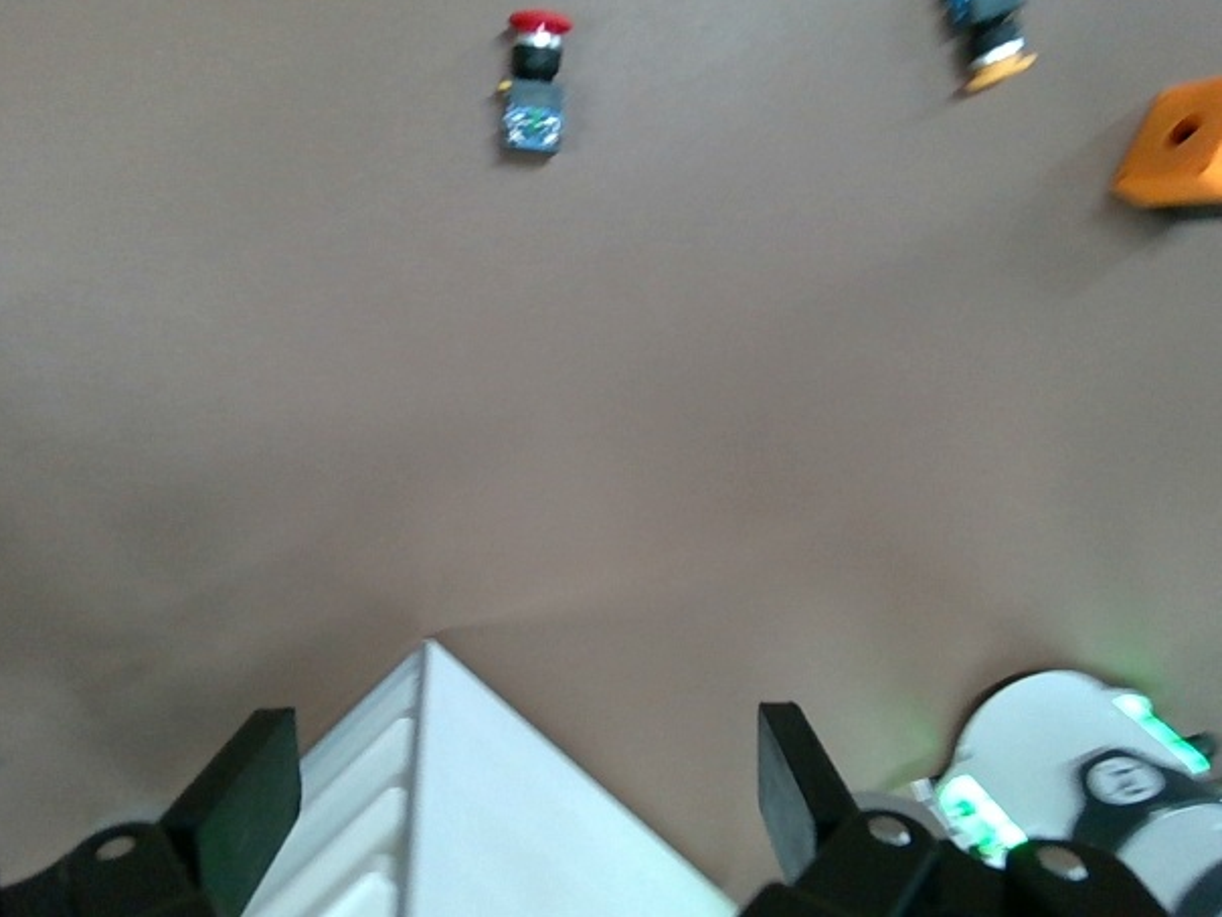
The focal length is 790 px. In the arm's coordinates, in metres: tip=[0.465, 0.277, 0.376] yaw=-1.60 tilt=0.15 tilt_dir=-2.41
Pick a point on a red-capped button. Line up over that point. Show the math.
Red-capped button: at (527, 21)
Spot straight below the gripper: (500, 400)
Offset right in the image: about 0.021 m
Offset up in the image: about 0.230 m
Image right, in the arm's axes = (cos(yaw), sin(yaw)) = (cos(-1.60), sin(-1.60)) = (-0.029, -1.000)
Image up, in the arm's axes = (-sin(yaw), cos(yaw)) = (1.000, -0.029)
Move = offset right * image right + offset up * image up = 0.021 * (-0.029, -1.000) + 0.230 * (1.000, -0.029) = (0.229, -0.028) m
New position = tip + move = (0.465, 0.277) + (0.229, -0.028) = (0.694, 0.249) m
Distance to move = sqrt(0.229^2 + (-0.028)^2) = 0.231 m
Lined up before the move (within 0.02 m)? 0.231 >= 0.02, so no
